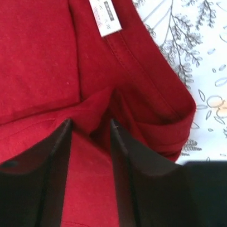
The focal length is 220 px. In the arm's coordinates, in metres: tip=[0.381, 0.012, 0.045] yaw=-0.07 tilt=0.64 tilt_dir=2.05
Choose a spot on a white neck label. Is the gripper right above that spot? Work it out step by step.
White neck label: at (105, 17)
Spot straight below the gripper: (92, 120)
Error right in the image ≈ 0.004 m
Error up in the image ≈ 0.068 m
Image right, in the arm's axes = (cos(yaw), sin(yaw)) = (cos(-0.07), sin(-0.07)) = (0.998, -0.070)
Image up, in the arm's axes = (-sin(yaw), cos(yaw)) = (0.070, 0.998)
Move = error right × image right + error up × image up = 0.004 × (0.998, -0.070) + 0.068 × (0.070, 0.998) = (0.009, 0.068) m
Target = tip + move = (0.381, 0.012) + (0.009, 0.068) = (0.390, 0.080) m
Length of the move = √(0.009² + 0.068²) = 0.069 m
Lined up (within 0.02 m)? 0.069 ≥ 0.02, so no
